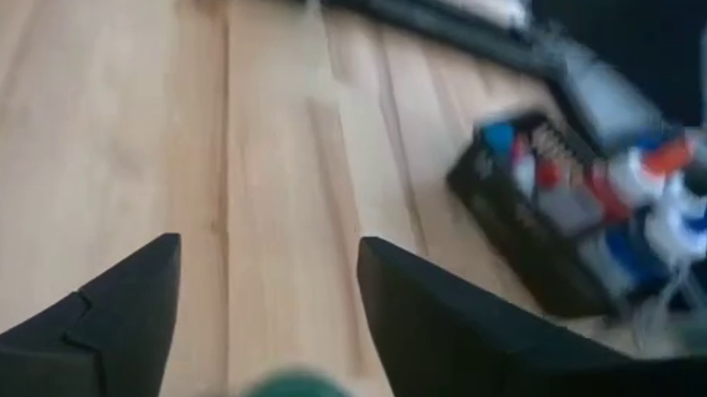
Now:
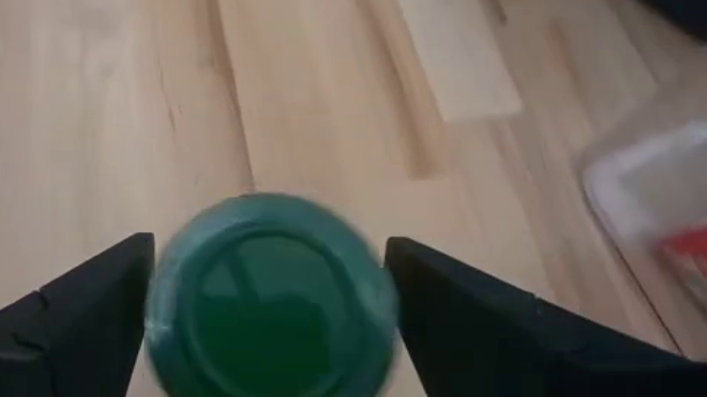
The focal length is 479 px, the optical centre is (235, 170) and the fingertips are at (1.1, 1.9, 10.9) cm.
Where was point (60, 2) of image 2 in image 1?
[99, 133]
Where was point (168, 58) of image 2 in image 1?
[178, 213]
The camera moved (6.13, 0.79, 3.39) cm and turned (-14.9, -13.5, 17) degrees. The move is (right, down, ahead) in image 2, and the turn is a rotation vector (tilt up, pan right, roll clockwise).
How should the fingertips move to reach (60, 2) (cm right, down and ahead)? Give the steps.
Same point in image 1: (99, 133)
Lens distortion: small
Without the rotation = (99, 133) rotated by (14.9, 13.5, -17) degrees = (188, 34)
Parallax in x = 188 − 60 = 128 px
Pixels from centre = 188 − 235 = -47 px
Depth = (focal length × move right − pixels from centre × move ahead) / parallax = (479 × 6.13 − (-47) × 3.39) / 128 = (2936.27 − (-159.33)) / 128 = 3095.6 / 128 = 24.2 cm
Right of the camera = (x − centre x) × depth / focal length = (60 − 235) × 24.2 / 479 = -8.8 cm
Down from the camera = (y − centre y) × depth / focal length = (2 − 170) × 24.2 / 479 = -8.5 cm
From the fingertips = (right, down, depth) − fingertips = (-8.8, -8.5, 24.2) − (1.1, 1.9, 10.9) = (-9.9, -10.4, 13.3) cm
Between the fingers? no
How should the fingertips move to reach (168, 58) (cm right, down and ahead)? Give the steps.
Same point in image 1: (178, 213)
Lens distortion: small
Without the rotation = (178, 213) rotated by (14.9, 13.5, -17) degrees = (287, 87)
Parallax in x = 287 − 168 = 119 px
Pixels from centre = 287 − 235 = 52 px
Depth = (focal length × move right − pixels from centre × move ahead) / parallax = (479 × 6.13 − 52 × 3.39) / 119 = (2936.27 − 176.28) / 119 = 2759.99 / 119 = 23.2 cm
Right of the camera = (x − centre x) × depth / focal length = (168 − 235) × 23.2 / 479 = -3.2 cm
Down from the camera = (y − centre y) × depth / focal length = (58 − 170) × 23.2 / 479 = -5.4 cm
From the fingertips = (right, down, depth) − fingertips = (-3.2, -5.4, 23.2) − (1.1, 1.9, 10.9) = (-4.3, -7.3, 12.3) cm
Between the fingers? no
